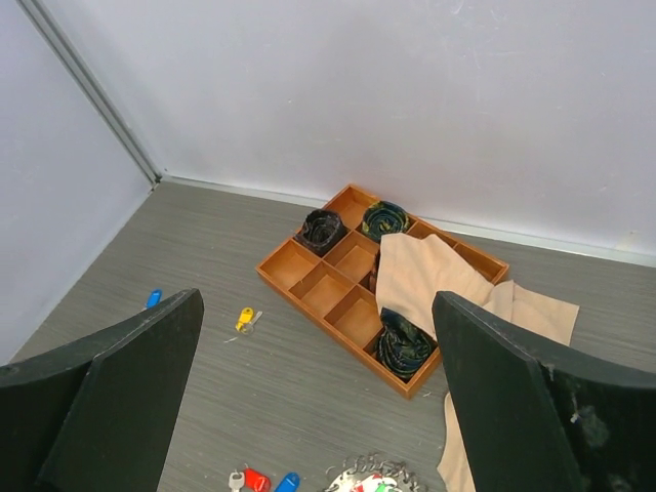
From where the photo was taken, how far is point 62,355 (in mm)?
87

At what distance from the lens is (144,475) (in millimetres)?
103

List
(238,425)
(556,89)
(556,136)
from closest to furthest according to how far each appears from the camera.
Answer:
(556,89) → (556,136) → (238,425)

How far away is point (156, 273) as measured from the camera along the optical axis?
85.1 centimetres

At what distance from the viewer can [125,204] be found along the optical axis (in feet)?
3.373

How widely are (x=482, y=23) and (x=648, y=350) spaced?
19.80 inches

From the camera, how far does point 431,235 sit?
68.0cm

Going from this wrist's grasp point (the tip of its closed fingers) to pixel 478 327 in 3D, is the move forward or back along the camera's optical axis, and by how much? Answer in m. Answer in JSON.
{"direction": "back", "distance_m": 0.041}

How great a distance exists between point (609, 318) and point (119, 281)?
907mm

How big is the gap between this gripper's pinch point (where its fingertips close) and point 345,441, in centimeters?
49.7

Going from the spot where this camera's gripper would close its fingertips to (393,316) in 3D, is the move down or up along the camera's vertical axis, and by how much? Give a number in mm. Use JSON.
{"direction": "down", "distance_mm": 76}

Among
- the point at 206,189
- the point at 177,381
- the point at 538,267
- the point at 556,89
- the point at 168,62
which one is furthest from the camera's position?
the point at 206,189

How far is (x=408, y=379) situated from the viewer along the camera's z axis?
22.46 inches

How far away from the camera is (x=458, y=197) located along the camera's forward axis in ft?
2.388

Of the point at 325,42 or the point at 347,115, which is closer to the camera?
the point at 325,42

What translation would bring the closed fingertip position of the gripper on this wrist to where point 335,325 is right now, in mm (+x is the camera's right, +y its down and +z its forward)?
(24, 109, 534)

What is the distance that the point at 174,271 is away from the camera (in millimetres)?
843

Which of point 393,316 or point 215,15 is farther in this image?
point 215,15

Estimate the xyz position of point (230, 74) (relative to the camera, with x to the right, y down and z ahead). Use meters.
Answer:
(-0.165, -0.315, 0.716)

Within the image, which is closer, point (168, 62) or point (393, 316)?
point (393, 316)

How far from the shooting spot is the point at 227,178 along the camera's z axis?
97.9cm

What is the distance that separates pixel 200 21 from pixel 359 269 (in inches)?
19.51

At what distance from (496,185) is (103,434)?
0.696 m

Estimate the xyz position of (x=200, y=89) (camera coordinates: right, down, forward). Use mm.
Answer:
(-237, -312, 776)

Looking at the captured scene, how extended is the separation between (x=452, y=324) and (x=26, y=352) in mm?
940

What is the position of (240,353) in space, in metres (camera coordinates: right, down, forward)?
(-0.142, 0.177, 0.695)

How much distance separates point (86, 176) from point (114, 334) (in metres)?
0.976
